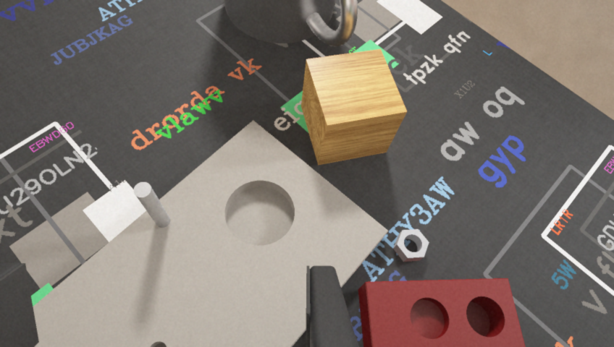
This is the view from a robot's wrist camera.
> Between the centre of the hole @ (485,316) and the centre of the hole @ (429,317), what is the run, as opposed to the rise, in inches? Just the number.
1
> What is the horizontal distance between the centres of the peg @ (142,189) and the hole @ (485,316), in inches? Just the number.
7
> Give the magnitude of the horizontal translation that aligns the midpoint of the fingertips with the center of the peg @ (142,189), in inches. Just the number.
3
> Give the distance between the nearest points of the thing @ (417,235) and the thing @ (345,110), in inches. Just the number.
2
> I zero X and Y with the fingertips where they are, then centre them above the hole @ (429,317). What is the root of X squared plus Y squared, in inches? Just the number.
4
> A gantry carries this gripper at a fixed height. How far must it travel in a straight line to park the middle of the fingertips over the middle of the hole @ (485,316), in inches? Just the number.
5
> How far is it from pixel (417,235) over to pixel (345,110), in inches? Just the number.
3
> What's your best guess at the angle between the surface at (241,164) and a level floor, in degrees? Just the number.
0
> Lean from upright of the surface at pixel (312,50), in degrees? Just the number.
90
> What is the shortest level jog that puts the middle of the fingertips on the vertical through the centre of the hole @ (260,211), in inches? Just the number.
3
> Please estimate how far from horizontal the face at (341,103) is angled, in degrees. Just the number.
0
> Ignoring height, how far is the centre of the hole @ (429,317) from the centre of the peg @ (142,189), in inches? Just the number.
6
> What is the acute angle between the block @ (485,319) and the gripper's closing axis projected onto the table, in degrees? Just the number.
3
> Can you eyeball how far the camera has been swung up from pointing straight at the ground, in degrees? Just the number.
27
